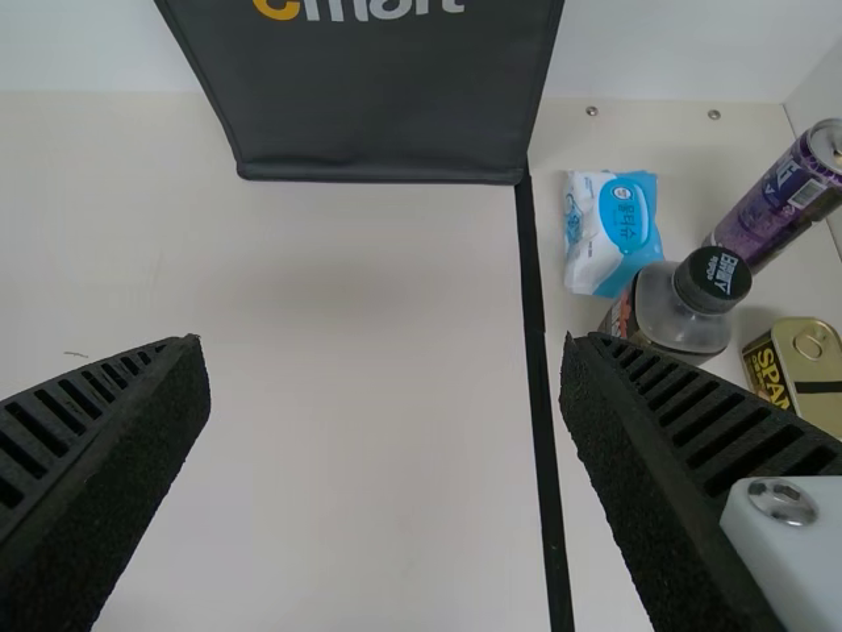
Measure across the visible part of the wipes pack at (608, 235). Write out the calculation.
Actual size ≈ 8.8 cm
Edges: (563, 235), (659, 235)
Apparent size = 659 - 563 = 96 px
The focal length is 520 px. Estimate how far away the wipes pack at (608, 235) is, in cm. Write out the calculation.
Distance = focal length * actual size / apparent size = 520 * 8.8 / 96 = 47.7 cm
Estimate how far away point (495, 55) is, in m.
0.42
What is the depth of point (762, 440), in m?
0.07
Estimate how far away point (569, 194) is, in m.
0.51
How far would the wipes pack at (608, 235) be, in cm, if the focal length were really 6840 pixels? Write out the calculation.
Distance = focal length * actual size / apparent size = 6840 * 8.8 / 96 = 627.0 cm
